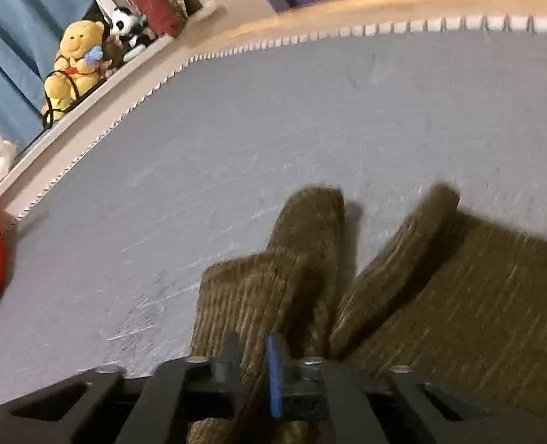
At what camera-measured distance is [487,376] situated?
0.556 ft

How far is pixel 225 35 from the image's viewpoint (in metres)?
1.12

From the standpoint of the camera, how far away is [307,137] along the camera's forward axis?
45.6 centimetres

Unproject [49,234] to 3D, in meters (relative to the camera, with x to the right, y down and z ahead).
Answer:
(-0.512, 0.023, 0.828)

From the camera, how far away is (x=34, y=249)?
32.91 inches

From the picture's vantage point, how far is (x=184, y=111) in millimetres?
859

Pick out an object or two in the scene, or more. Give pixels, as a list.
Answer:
- pants (269, 285)

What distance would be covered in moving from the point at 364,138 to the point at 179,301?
0.781ft

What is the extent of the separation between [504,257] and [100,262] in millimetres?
507

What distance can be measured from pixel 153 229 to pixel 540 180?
1.452 feet

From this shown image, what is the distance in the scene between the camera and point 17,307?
0.64 m

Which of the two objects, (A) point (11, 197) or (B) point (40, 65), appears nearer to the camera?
(A) point (11, 197)

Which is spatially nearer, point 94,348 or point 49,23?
point 94,348

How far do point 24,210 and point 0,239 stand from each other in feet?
0.86

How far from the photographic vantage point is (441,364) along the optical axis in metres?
0.18

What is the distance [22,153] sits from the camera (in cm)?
136.2

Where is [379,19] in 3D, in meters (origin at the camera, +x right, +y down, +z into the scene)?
(0.169, -0.323, 0.572)

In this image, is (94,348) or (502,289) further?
(94,348)
